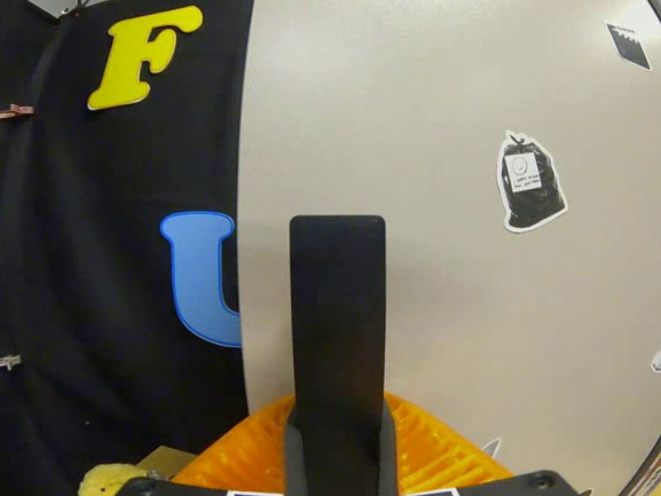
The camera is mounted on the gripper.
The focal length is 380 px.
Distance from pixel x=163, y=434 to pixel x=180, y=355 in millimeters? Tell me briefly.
Somewhere around 247 millimetres.
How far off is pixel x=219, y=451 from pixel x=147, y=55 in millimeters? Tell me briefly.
approx 888 millimetres
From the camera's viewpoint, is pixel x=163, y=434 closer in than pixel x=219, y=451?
no
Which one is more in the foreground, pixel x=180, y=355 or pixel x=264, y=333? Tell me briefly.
Should be pixel x=264, y=333.
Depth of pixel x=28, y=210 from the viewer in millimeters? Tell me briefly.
Close to 639 millimetres.
